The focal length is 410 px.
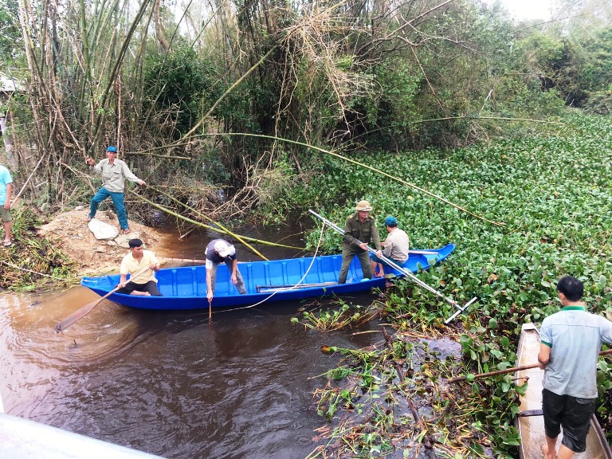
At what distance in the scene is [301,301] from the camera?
7.38m

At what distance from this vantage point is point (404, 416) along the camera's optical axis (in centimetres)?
459

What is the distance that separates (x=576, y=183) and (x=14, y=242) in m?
12.6

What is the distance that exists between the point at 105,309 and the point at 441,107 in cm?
1390

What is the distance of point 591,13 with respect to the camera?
37.1 meters

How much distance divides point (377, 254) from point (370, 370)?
7.04 ft

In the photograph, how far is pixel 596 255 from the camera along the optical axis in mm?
6465

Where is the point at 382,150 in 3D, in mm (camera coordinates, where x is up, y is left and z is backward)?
(3373, -3272, -17438)

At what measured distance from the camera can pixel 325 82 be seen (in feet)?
38.8

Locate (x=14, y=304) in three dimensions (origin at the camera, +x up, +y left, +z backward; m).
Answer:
(-1.31, 5.08, -7.15)

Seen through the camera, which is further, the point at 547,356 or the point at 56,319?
the point at 56,319

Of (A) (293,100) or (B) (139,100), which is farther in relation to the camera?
(A) (293,100)

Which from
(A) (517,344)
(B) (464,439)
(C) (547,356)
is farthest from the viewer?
(A) (517,344)

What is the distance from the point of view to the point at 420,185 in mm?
11555

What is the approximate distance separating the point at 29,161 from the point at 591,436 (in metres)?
11.5

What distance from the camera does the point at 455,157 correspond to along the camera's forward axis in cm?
1480

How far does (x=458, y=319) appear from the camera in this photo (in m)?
6.09

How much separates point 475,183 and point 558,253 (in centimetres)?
494

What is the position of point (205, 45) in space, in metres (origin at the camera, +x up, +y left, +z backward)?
(5.85, 3.21, -13.05)

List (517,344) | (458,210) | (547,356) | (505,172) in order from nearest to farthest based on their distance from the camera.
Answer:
1. (547,356)
2. (517,344)
3. (458,210)
4. (505,172)

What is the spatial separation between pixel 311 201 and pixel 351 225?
17.6 feet

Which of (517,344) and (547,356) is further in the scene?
(517,344)

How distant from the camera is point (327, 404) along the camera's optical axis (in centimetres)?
495
